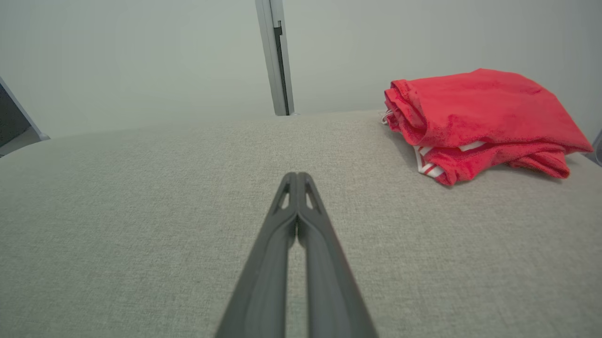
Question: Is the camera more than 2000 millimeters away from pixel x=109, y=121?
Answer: No.

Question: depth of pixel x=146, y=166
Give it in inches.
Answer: Its depth is about 12.8 inches.

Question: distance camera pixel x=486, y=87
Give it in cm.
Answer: Approximately 28.6 centimeters.

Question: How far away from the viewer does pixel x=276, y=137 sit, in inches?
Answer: Pixel x=276, y=137 sits about 14.0 inches away.

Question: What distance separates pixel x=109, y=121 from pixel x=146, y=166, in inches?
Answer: It comes to 27.9 inches.

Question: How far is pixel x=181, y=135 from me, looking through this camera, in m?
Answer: Roughly 0.411 meters from the viewpoint.

